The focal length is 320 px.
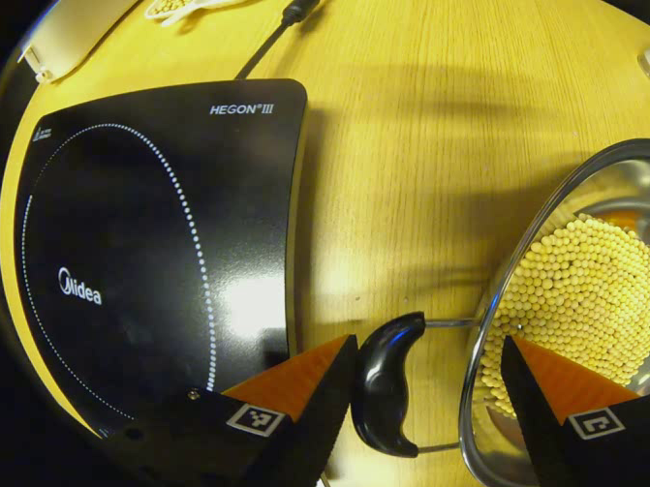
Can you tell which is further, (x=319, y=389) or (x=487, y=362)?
(x=487, y=362)

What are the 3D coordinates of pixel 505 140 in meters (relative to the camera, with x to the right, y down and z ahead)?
(0.118, -0.079, 0.172)

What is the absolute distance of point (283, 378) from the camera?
0.109 metres

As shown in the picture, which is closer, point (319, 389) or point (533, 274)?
point (319, 389)

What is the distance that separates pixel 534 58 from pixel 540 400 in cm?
28.4

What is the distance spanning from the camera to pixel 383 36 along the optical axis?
0.186 m

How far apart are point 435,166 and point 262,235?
11.3 centimetres

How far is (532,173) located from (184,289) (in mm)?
223

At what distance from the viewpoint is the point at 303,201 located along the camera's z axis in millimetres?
181

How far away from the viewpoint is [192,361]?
0.445 ft

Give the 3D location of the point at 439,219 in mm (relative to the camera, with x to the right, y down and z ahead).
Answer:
(67, -16, 172)

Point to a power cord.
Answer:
(302,6)

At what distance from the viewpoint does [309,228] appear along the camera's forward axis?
0.180 metres

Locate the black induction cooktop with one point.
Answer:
(152,248)

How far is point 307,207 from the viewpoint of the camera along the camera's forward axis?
180 millimetres

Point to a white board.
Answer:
(94, 6)

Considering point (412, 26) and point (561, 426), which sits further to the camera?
point (412, 26)

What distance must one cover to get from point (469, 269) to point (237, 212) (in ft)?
0.436

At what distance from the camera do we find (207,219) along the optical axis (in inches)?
5.52

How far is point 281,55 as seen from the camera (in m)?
0.192
